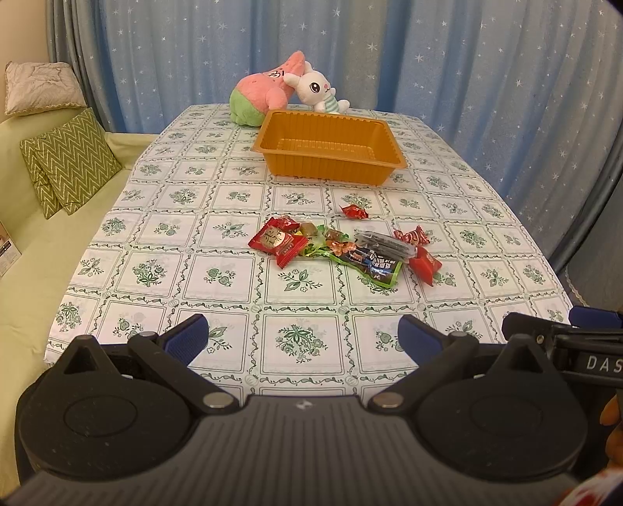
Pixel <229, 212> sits 0.44 metres from the camera.
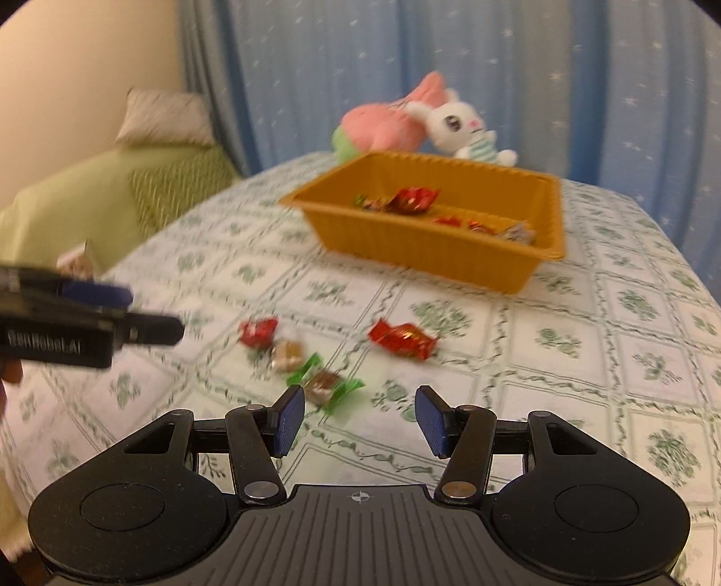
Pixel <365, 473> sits 0.17 metres from the camera.
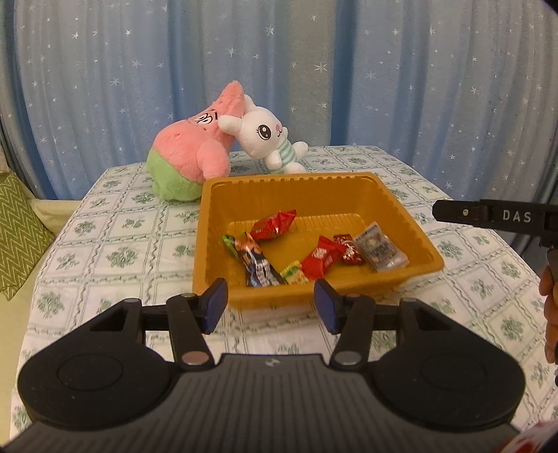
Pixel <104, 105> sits 0.67 metres from the camera.
